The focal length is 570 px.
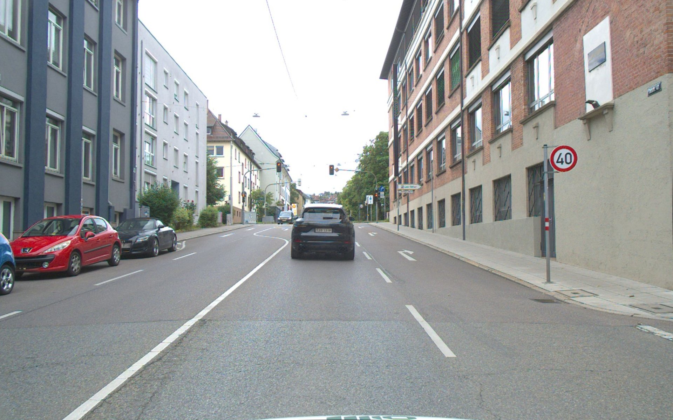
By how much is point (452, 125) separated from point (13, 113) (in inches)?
818

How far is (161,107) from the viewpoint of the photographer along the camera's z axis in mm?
43722

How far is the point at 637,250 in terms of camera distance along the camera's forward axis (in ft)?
40.1

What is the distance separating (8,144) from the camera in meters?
18.8

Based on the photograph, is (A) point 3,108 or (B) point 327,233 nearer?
(B) point 327,233

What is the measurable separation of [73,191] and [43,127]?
308 cm

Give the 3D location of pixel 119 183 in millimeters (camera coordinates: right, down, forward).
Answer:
(-10959, -1071, 27899)

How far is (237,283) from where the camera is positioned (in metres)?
11.7

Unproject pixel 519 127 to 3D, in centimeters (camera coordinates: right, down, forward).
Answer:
(622, -264, 1989)

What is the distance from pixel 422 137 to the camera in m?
40.6

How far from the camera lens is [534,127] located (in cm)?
1802

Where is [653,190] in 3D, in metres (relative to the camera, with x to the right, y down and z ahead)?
(6.38, -0.31, 11.58)

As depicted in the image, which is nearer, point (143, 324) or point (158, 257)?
point (143, 324)

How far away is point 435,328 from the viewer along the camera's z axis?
745cm

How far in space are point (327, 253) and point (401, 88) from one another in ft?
122

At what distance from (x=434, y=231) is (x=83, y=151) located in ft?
68.2

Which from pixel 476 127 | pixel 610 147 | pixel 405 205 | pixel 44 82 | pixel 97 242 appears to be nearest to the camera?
pixel 610 147

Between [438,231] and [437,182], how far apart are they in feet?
9.69

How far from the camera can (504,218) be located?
22024 mm

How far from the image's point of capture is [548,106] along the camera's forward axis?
1688 cm

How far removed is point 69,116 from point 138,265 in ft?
28.7

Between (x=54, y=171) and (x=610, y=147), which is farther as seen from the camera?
(x=54, y=171)

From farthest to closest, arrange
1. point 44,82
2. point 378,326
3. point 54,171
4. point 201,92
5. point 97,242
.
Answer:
1. point 201,92
2. point 54,171
3. point 44,82
4. point 97,242
5. point 378,326
